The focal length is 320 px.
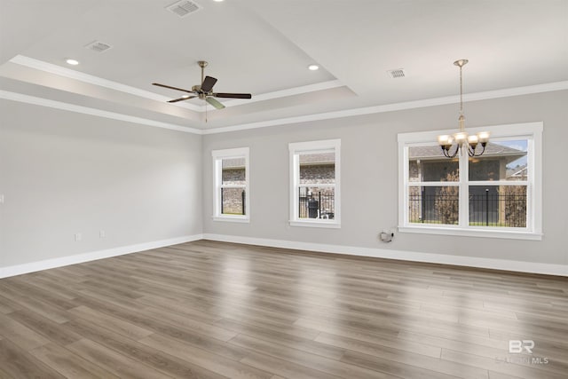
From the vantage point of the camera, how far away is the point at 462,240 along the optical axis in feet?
16.8

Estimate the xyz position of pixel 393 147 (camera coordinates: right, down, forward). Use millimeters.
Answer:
(1911, -727, 5617)

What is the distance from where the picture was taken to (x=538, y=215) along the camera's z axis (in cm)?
464

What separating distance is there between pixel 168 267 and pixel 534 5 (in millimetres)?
5395

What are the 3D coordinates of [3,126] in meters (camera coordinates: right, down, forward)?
(-4.07, -0.91, 4.67)

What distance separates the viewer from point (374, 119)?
19.0 ft

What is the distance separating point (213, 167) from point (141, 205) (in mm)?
1915

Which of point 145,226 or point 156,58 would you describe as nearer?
point 156,58

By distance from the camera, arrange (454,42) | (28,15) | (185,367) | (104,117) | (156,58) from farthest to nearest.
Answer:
(104,117) > (156,58) > (454,42) > (28,15) > (185,367)

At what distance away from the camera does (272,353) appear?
2.44m

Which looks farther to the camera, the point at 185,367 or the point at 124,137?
the point at 124,137

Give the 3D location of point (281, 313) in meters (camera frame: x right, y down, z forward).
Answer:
(-0.02, 1.24, 3.21)

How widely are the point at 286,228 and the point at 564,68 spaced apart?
16.3 ft

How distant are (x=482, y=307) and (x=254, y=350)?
8.00 feet

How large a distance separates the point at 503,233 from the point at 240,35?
4643mm

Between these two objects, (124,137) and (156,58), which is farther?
(124,137)

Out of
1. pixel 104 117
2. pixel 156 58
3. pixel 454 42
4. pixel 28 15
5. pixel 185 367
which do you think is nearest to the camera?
pixel 185 367

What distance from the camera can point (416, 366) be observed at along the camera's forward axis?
225 centimetres

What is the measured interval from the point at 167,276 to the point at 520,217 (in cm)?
538

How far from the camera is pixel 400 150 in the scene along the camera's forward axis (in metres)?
5.55

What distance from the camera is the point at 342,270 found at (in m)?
4.89

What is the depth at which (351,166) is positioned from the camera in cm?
600

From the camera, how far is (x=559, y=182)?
454 cm
